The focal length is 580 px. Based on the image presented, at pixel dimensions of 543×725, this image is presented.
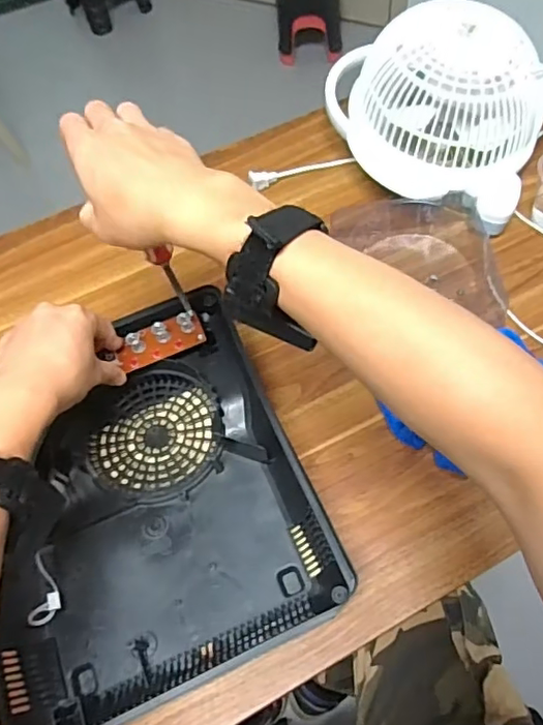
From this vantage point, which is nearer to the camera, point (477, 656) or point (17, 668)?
point (17, 668)

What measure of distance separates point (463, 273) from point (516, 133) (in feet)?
0.567

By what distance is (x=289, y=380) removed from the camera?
23.76 inches

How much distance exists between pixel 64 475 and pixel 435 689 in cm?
45.2

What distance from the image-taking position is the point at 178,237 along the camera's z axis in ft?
1.164

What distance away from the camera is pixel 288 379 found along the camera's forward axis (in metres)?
0.605

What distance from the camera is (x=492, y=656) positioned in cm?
61.7

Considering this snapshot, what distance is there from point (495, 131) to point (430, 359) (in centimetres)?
46.2

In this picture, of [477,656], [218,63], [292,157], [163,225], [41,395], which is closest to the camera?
[163,225]

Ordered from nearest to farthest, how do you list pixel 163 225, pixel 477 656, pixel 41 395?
1. pixel 163 225
2. pixel 41 395
3. pixel 477 656

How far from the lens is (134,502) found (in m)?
0.539

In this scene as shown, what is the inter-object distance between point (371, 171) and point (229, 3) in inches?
78.34

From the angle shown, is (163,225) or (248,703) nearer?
(163,225)

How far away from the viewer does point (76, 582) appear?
1.675 feet

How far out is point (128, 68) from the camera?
7.779ft

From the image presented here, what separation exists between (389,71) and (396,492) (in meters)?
0.450

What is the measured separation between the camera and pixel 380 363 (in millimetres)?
305

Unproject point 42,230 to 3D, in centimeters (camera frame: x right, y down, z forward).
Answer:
(-26.9, -15.6, 75.1)

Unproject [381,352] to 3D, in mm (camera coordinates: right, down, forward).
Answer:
(59, -5, 303)

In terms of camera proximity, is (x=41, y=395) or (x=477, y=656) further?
(x=477, y=656)

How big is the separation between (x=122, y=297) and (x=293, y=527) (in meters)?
0.341

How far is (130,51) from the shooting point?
7.745 ft

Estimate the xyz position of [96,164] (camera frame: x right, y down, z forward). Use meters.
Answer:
(-0.107, -0.123, 0.392)
